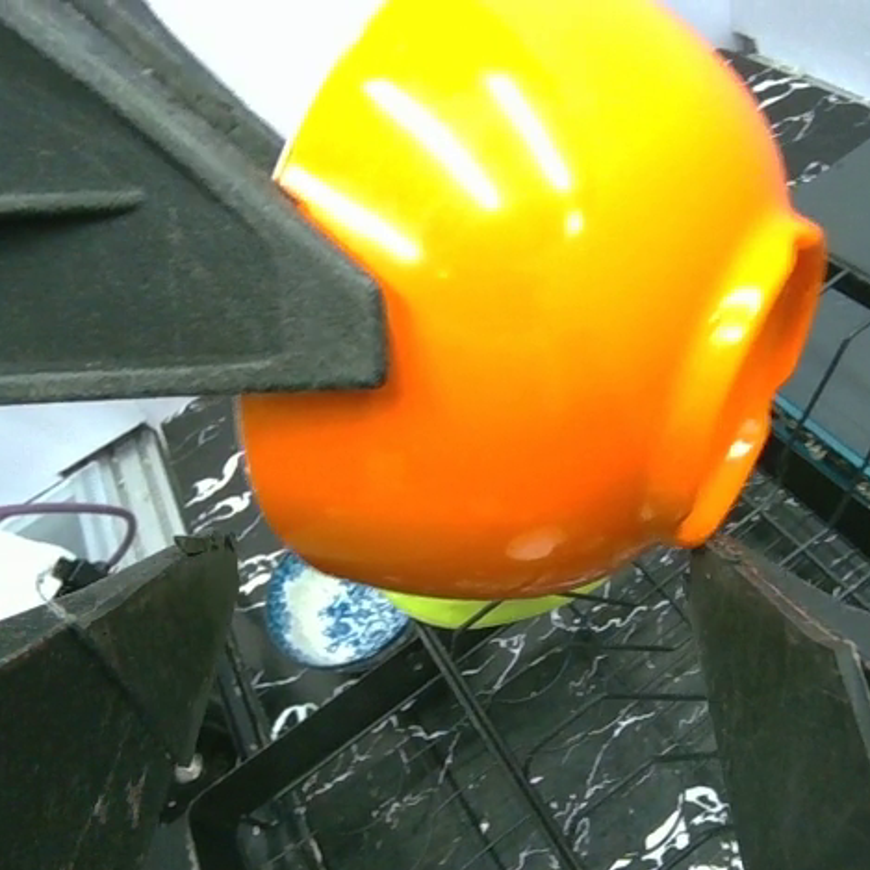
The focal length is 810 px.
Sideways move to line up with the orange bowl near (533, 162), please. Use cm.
Right: 1.2 cm.
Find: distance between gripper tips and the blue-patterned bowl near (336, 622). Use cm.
43.5 cm.
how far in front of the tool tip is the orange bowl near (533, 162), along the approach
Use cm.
0.5 cm.
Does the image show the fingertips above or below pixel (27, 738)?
Above.
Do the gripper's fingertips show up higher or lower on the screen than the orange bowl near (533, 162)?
Lower.
